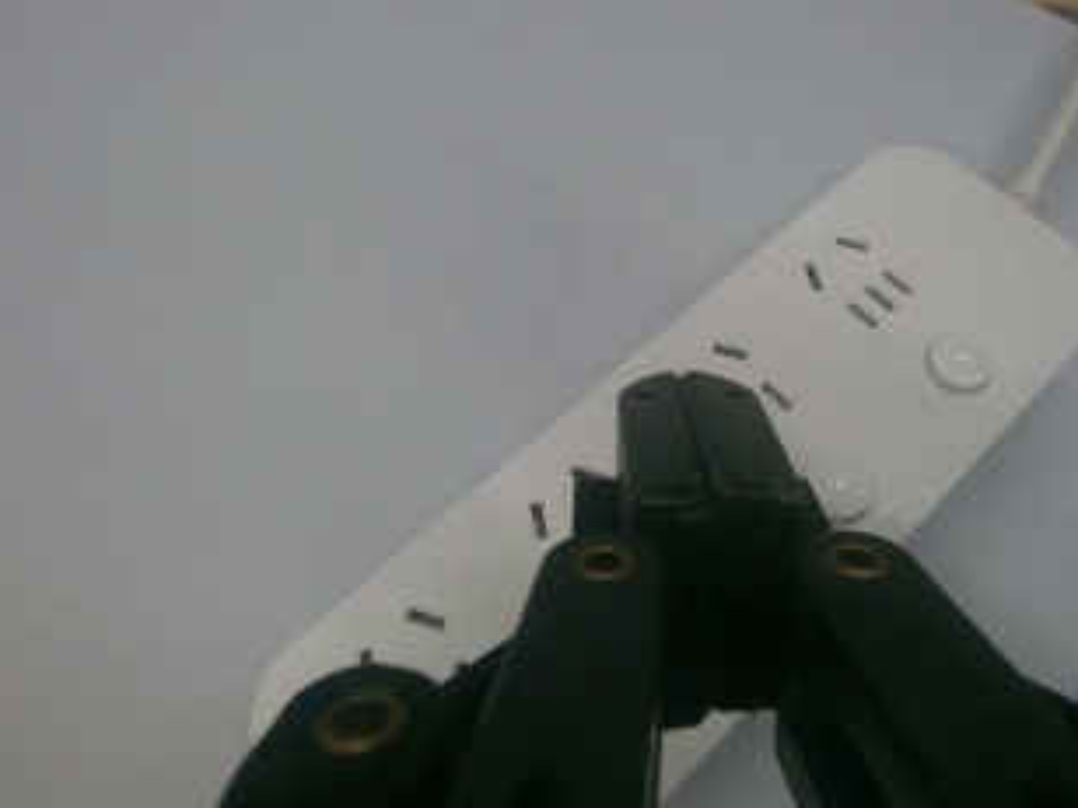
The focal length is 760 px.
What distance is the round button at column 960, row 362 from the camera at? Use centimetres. It's 16 centimetres away.
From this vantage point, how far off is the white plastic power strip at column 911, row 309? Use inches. Close to 7 inches.
